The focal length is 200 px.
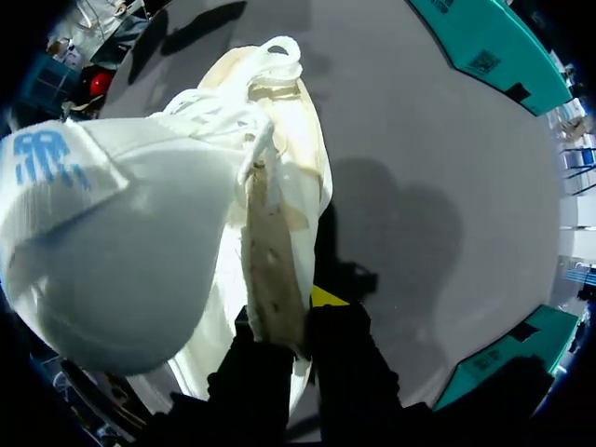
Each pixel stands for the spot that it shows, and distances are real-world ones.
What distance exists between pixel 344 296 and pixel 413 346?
0.358 ft

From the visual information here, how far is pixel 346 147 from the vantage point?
15.8 centimetres

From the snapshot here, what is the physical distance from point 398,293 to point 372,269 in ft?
0.122

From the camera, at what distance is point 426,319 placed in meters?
0.149

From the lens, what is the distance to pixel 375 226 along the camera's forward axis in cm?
15.6

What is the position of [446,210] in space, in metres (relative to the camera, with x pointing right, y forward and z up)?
(0.139, 0.150, 0.004)

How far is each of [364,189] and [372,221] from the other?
0.089 feet

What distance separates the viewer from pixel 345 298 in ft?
0.513

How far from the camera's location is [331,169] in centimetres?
15.9

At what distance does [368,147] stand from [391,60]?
0.418 feet

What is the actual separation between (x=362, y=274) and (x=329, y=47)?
241 mm

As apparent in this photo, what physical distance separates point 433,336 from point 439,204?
0.469ft

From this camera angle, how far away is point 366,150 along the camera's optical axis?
6.18 inches

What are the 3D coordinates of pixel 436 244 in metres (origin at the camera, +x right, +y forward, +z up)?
(0.127, 0.150, -0.027)

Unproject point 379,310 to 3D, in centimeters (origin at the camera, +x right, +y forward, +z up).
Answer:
(7.2, 15.4, -8.6)

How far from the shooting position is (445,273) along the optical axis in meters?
0.149

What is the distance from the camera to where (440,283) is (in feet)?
0.488

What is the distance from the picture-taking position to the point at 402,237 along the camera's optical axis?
153 millimetres
